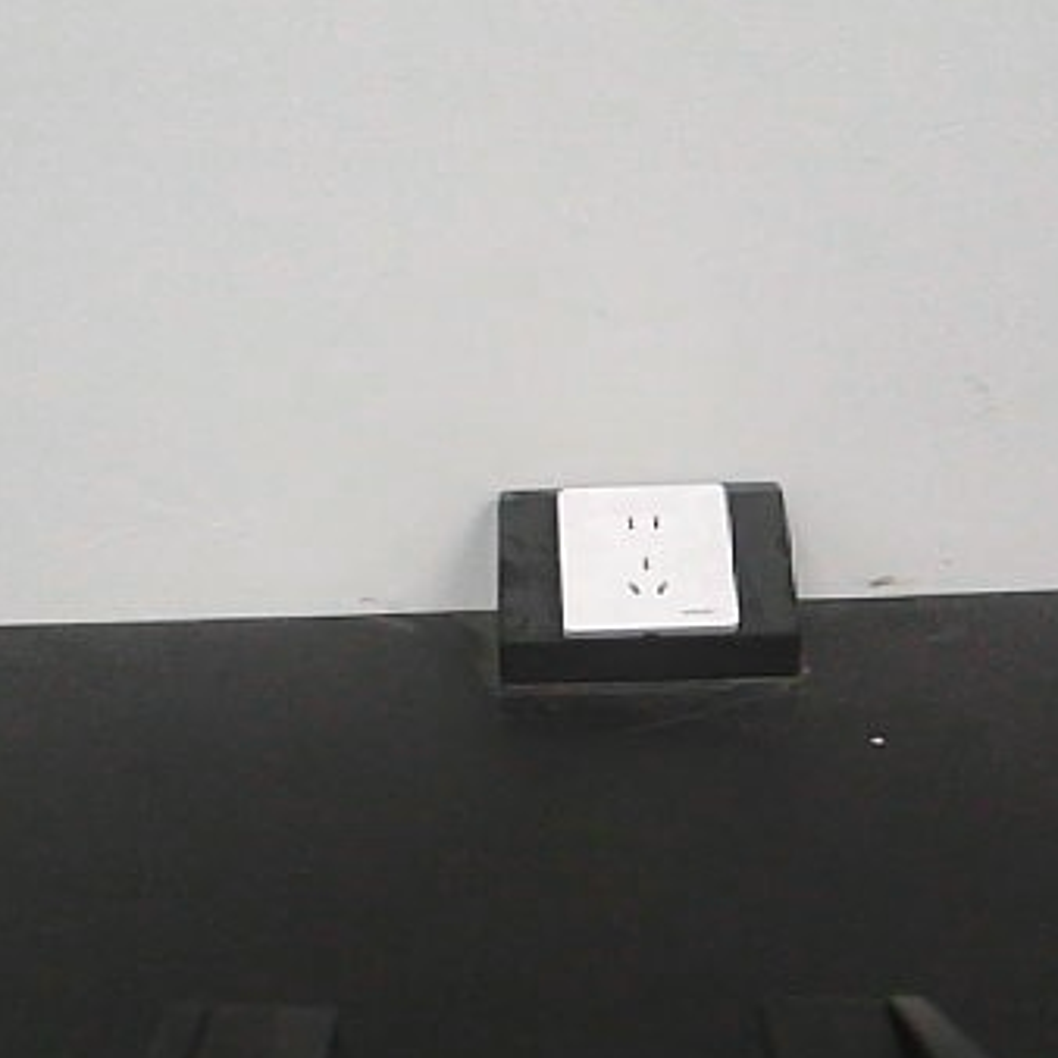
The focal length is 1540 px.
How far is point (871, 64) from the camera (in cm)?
71.1
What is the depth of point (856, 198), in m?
0.739
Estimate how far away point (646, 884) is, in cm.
61.2
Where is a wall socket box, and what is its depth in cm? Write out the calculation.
Pixel: (624, 583)
Opposite edges: (499, 588), (790, 577)
Size in the image = √((790 − 499)² + (588 − 577)²) = 291 px
Actual size ≈ 14.4 cm
Distance = focal length × actual size ÷ size in the image = 1540 × 14.4 ÷ 291 = 76.2 cm
